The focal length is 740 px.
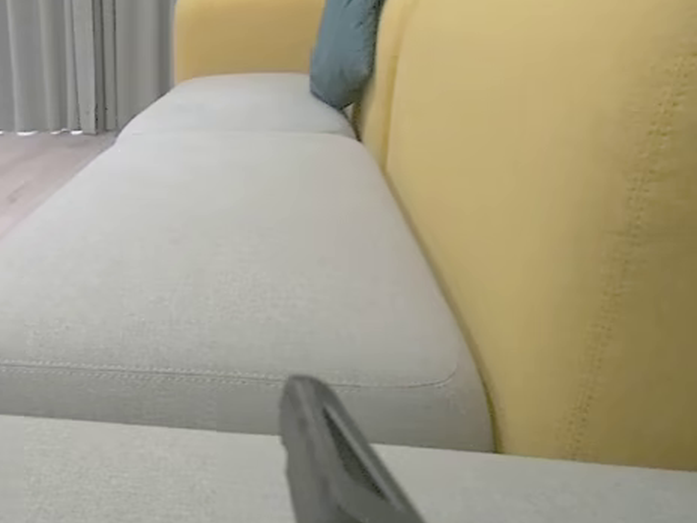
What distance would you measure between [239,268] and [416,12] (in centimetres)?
88.8

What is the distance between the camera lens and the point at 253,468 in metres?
0.43

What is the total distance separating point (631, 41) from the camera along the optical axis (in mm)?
579

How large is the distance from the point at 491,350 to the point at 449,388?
0.07 m

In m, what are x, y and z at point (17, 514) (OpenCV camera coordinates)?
(-0.169, 0.133, 0.351)

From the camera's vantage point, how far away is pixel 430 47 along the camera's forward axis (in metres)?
1.26

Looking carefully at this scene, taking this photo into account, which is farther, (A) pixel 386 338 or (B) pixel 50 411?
(A) pixel 386 338

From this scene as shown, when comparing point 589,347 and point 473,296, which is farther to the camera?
point 473,296

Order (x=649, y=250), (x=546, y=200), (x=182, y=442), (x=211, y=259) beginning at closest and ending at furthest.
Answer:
(x=182, y=442), (x=649, y=250), (x=546, y=200), (x=211, y=259)

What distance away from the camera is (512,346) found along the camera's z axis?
0.69m

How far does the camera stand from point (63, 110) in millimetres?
3717

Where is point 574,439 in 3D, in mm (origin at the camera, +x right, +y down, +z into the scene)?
(165, 136, 617)

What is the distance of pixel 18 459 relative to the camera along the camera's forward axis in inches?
16.01

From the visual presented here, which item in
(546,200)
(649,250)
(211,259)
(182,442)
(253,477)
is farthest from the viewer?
(211,259)

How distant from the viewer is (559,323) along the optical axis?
0.62m

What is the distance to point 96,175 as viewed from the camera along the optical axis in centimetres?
120.5

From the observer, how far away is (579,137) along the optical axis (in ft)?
2.02

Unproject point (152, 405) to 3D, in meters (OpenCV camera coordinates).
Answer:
(-0.164, 0.123, 0.618)

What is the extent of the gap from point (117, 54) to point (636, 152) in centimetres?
351.7

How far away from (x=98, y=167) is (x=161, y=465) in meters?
0.96

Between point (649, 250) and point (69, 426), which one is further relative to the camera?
point (649, 250)

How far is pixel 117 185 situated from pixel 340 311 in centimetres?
52.6

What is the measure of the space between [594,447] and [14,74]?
12.230 feet
